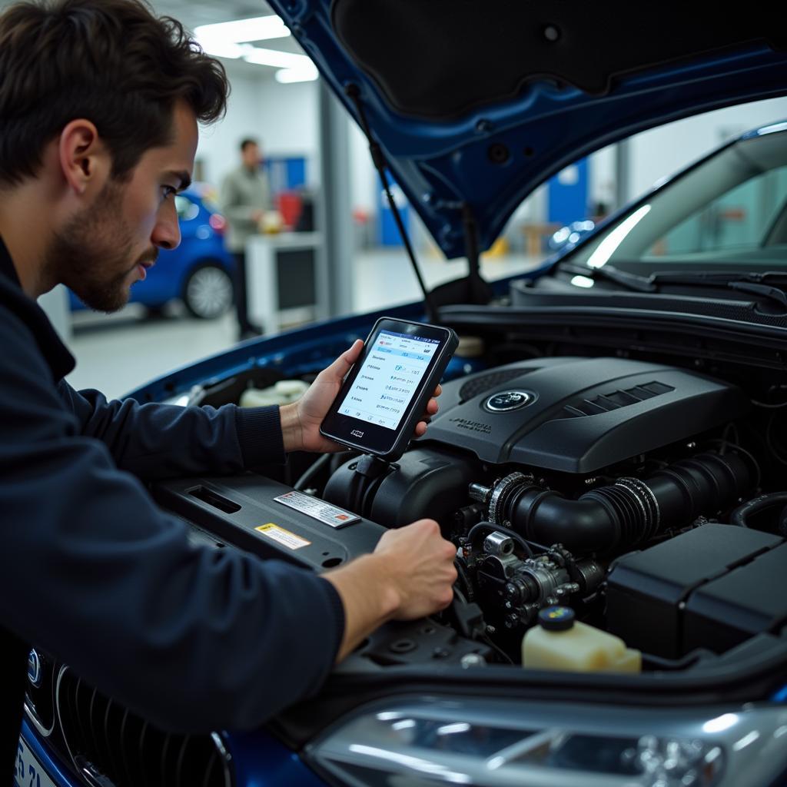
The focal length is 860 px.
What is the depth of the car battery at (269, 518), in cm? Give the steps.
Endpoints: (164, 482), (354, 558)
Real size: about 31.6 cm
Size in pixels = sqrt((354 - 164)^2 + (558 - 482)^2) = 205 px
Depth = focal length * real size / size in pixels = 860 * 31.6 / 205 = 132.6 cm
